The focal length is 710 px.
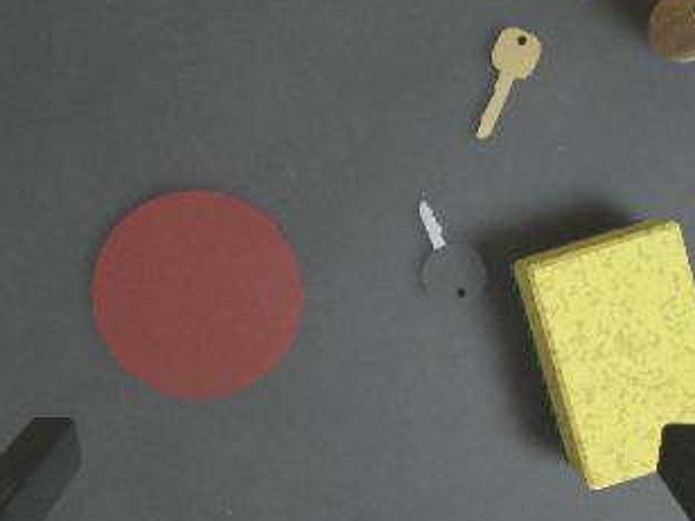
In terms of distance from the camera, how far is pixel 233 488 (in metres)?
0.312

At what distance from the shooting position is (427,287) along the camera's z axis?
30.5 cm

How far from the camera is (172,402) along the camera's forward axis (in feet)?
1.009

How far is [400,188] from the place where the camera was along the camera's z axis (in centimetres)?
30.3

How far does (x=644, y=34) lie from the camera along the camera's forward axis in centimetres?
30.2

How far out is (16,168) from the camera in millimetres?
297

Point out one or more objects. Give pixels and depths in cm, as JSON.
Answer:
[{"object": "key", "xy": [450, 267], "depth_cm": 30.4}, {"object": "coaster", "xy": [197, 294], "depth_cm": 30.0}, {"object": "sponge", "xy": [619, 346], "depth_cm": 28.1}]

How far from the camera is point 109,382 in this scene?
1.004 feet

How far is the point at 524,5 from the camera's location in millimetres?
299
